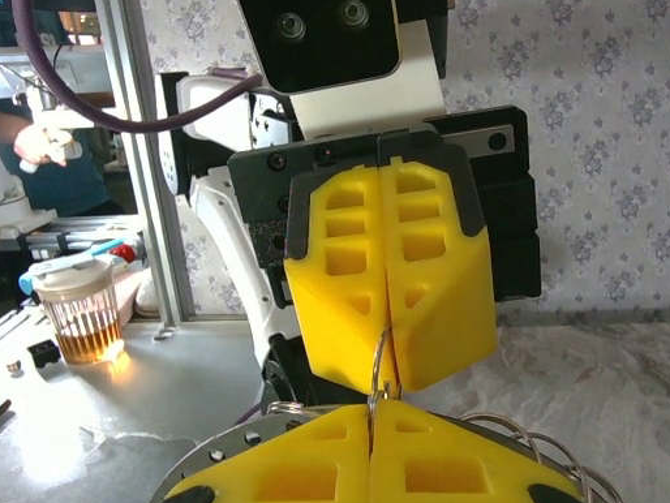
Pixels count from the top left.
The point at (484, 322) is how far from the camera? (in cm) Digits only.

12

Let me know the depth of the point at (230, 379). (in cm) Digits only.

64

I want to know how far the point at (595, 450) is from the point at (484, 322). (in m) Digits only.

0.46

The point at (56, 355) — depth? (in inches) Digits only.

28

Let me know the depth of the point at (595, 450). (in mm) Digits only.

483

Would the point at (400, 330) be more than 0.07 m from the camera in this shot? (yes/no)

Yes

